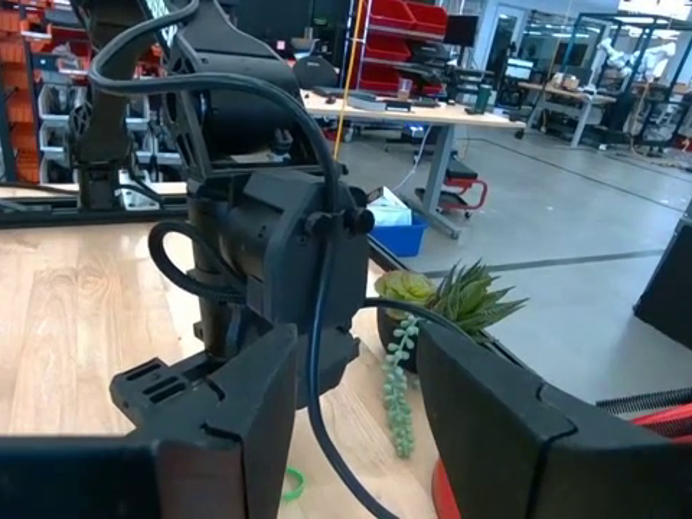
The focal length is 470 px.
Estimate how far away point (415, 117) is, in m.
2.551
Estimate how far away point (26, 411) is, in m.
0.365
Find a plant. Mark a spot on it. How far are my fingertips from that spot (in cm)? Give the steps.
Where the fingertips would meet: at (356, 342), depth: about 10.9 cm
Plant: at (405, 332), depth: about 42.7 cm
Forward = object depth - fingertip depth = 42.7 - 10.9 = 31.8 cm
Right of the fingertips: about 7.6 cm
Down from the fingertips: about 4.5 cm
Straight-line distance = sqrt(forward^2 + right^2 + down^2) = sqrt(31.8^2 + 7.6^2 + 4.5^2) = 33.0 cm
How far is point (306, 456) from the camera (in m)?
0.361
